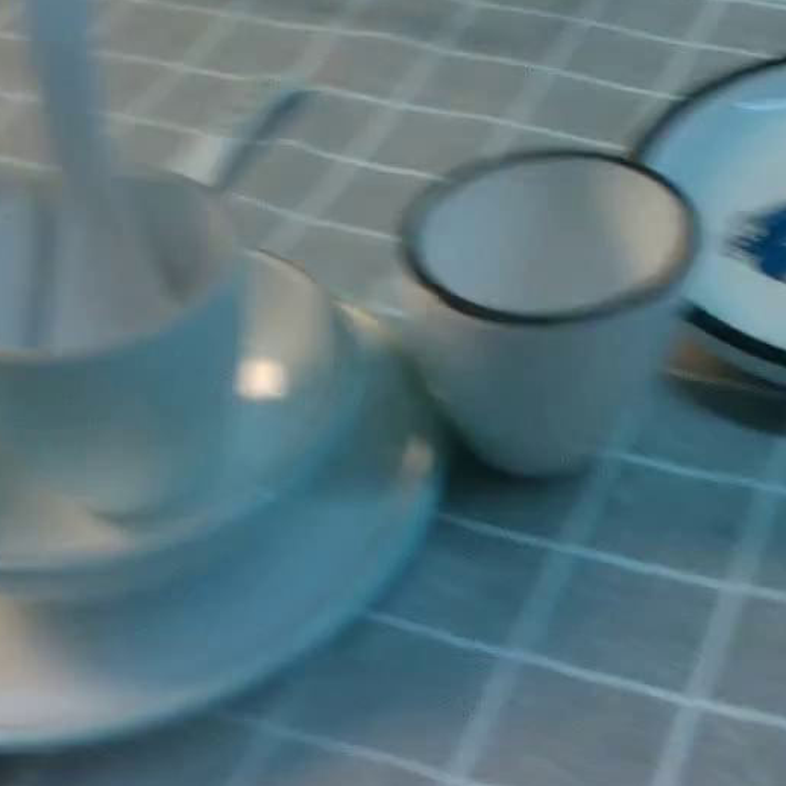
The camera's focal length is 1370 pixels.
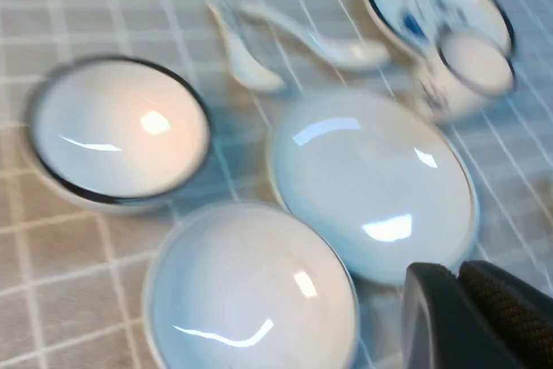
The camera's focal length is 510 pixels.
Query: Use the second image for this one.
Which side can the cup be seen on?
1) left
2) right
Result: 2
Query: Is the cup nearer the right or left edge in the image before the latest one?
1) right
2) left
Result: 1
